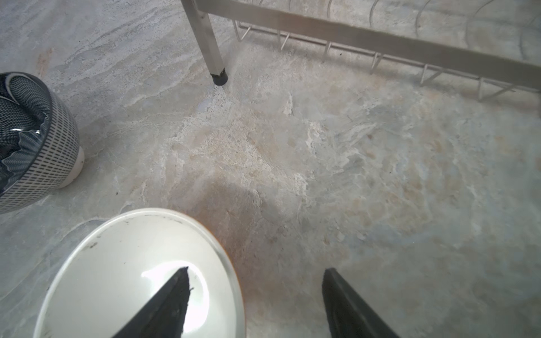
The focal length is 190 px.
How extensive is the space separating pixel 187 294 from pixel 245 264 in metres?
0.083

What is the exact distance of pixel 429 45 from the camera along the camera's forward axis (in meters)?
0.099

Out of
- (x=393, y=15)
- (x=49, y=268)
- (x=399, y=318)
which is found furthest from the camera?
(x=393, y=15)

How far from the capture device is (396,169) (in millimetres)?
163

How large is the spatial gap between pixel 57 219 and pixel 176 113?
5.87 inches

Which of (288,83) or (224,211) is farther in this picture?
(288,83)

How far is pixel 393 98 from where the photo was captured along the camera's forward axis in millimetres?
182

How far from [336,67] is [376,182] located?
11.8 centimetres

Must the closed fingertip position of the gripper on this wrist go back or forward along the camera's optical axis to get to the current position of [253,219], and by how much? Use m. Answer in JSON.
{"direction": "forward", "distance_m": 0.070}

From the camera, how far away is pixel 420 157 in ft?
0.539

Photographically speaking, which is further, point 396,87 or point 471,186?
point 396,87

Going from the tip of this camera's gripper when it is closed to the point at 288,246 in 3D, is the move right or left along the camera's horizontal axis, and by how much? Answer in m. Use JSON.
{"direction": "right", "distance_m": 0.028}

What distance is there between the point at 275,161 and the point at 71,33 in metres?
0.322

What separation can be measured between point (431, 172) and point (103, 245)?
0.255m

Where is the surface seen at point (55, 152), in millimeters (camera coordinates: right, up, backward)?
(-154, 12, -146)

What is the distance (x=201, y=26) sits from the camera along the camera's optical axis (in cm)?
15.1

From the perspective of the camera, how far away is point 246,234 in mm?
162

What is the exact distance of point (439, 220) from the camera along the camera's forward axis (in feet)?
0.491

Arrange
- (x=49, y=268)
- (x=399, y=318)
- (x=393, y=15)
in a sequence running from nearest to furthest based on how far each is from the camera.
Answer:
(x=399, y=318), (x=49, y=268), (x=393, y=15)

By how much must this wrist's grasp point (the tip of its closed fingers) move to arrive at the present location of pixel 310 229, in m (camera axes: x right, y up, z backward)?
(0.046, 0.003, -0.063)

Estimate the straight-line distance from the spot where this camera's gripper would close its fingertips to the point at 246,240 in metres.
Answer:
0.067

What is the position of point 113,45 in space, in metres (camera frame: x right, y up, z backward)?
(-0.179, 0.146, -0.239)

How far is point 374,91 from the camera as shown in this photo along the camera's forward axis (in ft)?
0.610

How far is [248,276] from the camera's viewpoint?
152 mm

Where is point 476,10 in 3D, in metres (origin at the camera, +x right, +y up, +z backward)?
(0.232, 0.156, -0.199)

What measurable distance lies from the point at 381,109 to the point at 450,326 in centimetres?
16.3

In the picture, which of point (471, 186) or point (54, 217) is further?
point (54, 217)
